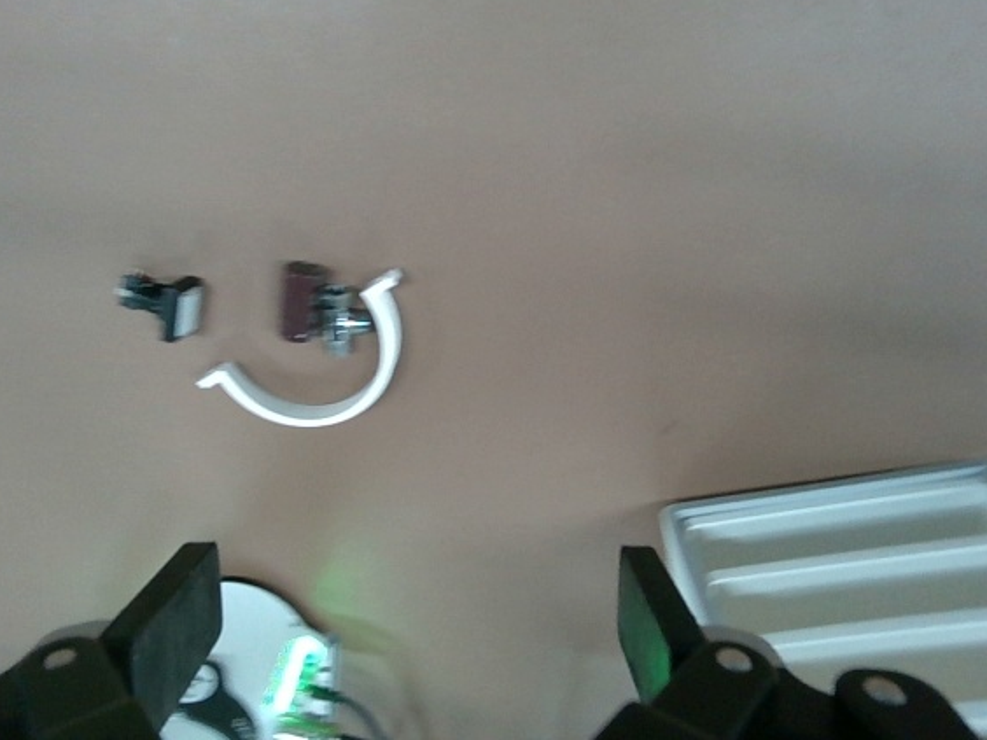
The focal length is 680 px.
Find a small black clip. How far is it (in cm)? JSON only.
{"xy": [168, 303], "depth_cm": 54.1}
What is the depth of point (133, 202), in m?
0.54
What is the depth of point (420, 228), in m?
0.53
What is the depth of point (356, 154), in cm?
51.1
